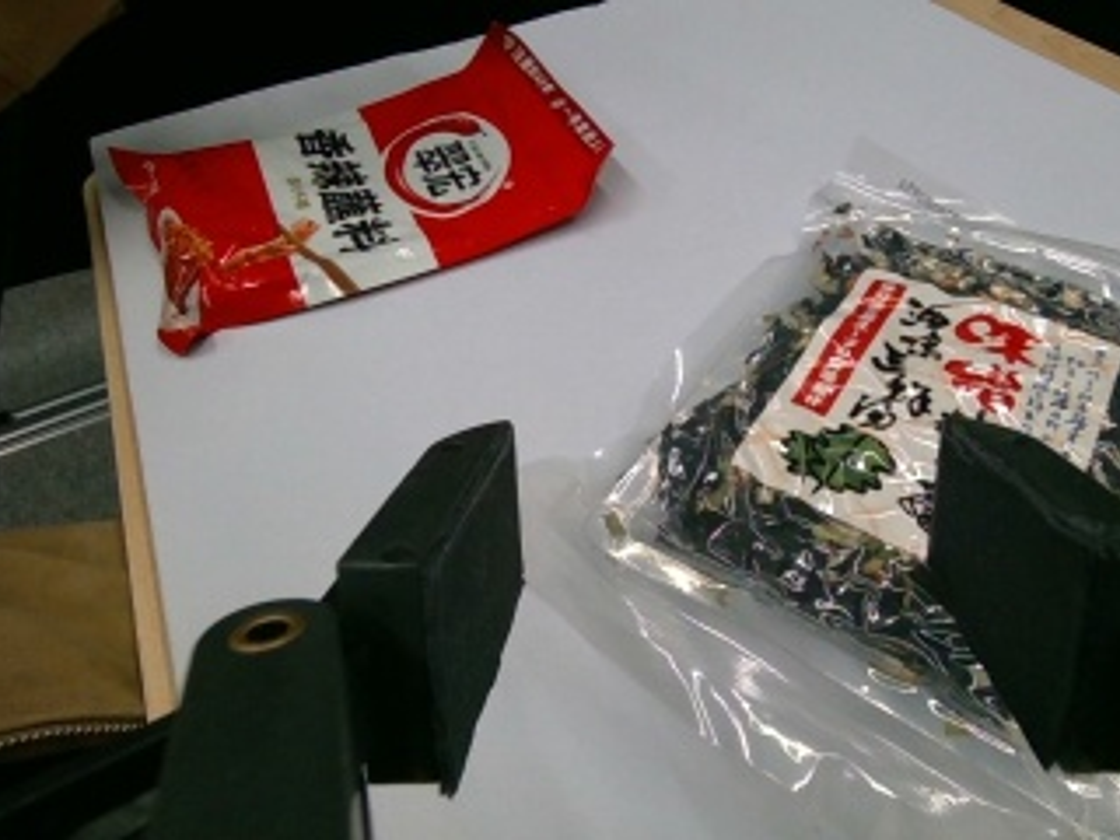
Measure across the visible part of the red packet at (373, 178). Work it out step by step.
Real size ≈ 20.5 cm
Opposite edges: (157, 248), (583, 111)
Size in the image = √((583 − 157)² + (248 − 111)²) = 447 px
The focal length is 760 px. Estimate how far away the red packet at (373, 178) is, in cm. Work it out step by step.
Depth = focal length × real size / size in the image = 760 × 20.5 / 447 = 34.9 cm
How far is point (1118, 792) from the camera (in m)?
0.186
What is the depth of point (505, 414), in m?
0.286
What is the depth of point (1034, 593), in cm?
7.7
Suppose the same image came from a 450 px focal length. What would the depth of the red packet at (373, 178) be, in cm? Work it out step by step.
Depth = focal length × real size / size in the image = 450 × 20.5 / 447 = 20.6 cm
